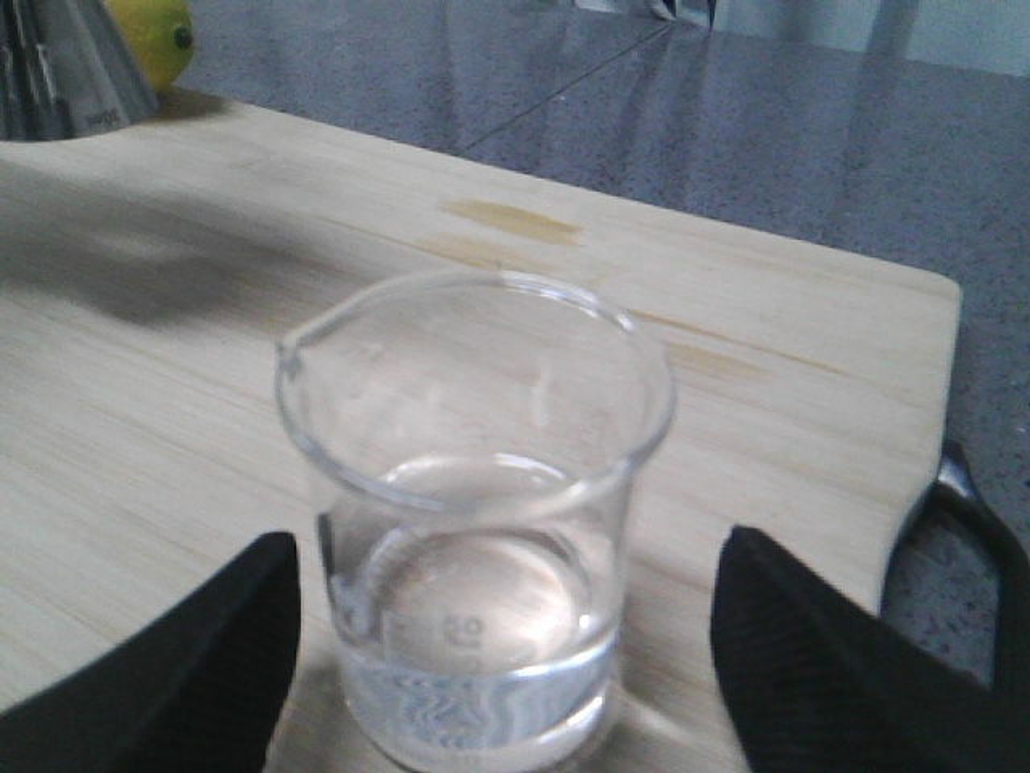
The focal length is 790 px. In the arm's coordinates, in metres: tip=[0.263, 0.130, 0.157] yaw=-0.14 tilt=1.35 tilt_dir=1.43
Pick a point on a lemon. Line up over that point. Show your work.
Lemon: pixel (155, 28)
Where the gripper would land: (526, 634)
Error right in the image ~ -0.140 m
Error up in the image ~ 0.257 m
Image right, in the arm's axes = (cos(yaw), sin(yaw)) = (cos(-0.14), sin(-0.14)) = (0.990, -0.140)
Image up, in the arm's axes = (-sin(yaw), cos(yaw)) = (0.140, 0.990)
Move = error right * image right + error up * image up = -0.140 * (0.990, -0.140) + 0.257 * (0.140, 0.990) = (-0.103, 0.274) m
Target = tip + move = (0.263, 0.130) + (-0.103, 0.274) = (0.160, 0.404) m
Length of the move = sqrt((-0.103)**2 + 0.274**2) = 0.293 m
Already lined up (within 0.02 m)? 0.293 >= 0.02, so no
